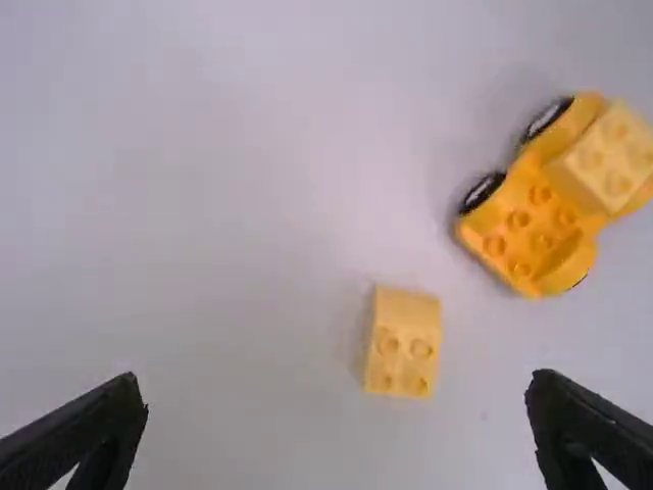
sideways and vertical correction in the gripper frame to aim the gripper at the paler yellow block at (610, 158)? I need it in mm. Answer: right 116 millimetres and up 34 millimetres
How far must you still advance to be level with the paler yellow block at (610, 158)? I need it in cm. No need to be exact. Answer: about 10 centimetres
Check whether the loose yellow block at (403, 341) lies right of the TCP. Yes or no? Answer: yes
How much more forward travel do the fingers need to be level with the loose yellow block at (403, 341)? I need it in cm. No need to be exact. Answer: about 7 centimetres
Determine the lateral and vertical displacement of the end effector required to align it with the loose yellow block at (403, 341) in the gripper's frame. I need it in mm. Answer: right 30 millimetres and down 44 millimetres
